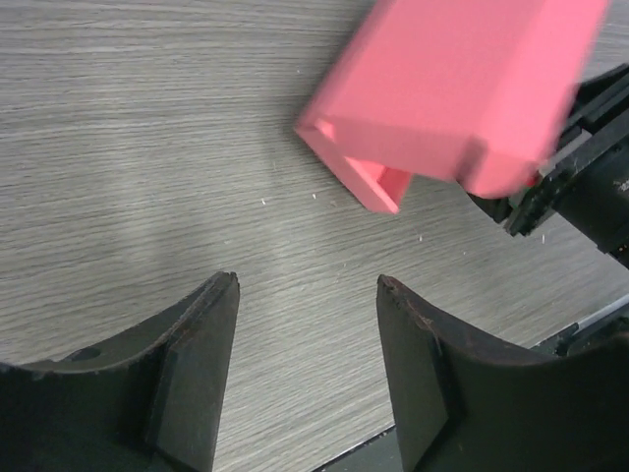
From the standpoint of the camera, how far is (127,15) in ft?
0.63

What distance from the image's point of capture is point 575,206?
216 mm

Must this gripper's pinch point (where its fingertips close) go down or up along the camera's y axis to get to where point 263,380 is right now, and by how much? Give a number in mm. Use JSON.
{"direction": "down", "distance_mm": 66}

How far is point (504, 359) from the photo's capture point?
0.223ft

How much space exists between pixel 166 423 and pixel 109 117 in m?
0.17

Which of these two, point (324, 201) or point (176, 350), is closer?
point (176, 350)

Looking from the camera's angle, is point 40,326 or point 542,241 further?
point 542,241

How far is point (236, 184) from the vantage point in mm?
221

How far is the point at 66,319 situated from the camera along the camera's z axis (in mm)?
181

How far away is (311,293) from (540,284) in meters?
0.25

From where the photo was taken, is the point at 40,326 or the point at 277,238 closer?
the point at 40,326

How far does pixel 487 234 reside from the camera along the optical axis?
0.33 meters

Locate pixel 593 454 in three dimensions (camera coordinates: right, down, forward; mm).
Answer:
(30, 23, 41)

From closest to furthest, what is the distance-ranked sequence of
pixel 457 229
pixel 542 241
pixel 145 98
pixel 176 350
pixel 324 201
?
pixel 176 350 → pixel 145 98 → pixel 324 201 → pixel 457 229 → pixel 542 241

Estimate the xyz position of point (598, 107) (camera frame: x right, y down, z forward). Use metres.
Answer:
(0.159, -0.073, 0.214)

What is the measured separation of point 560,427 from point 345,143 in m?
0.18

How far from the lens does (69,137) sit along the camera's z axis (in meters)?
0.18

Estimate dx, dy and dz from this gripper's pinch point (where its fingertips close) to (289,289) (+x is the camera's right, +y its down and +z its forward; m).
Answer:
(-0.013, 0.013, 0.088)

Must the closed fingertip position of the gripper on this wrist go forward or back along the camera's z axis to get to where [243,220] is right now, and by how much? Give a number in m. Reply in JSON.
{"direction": "forward", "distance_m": 0.073}

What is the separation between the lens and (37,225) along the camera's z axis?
17.5 cm

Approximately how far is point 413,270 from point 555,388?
0.801 feet

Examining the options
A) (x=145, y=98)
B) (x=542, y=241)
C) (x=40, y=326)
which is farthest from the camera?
(x=542, y=241)

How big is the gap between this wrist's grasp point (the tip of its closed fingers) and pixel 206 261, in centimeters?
8.5

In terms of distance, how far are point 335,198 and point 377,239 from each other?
0.04 m

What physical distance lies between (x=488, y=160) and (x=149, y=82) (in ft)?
0.57

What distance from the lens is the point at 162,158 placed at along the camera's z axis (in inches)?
7.92

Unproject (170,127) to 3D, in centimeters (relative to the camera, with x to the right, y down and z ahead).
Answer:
(-7.7, -5.8, 20.3)
